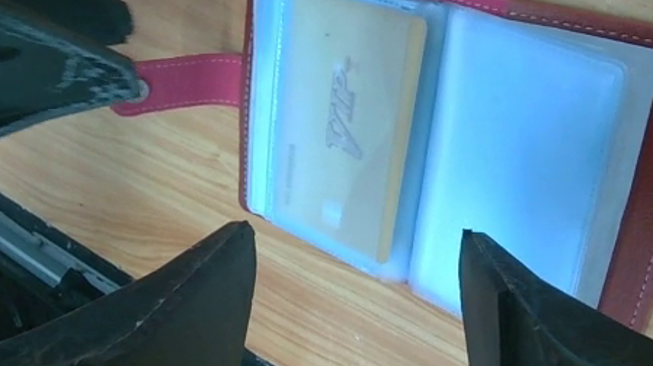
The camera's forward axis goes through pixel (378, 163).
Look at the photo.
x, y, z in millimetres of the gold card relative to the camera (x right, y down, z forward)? (-9, -36, 202)
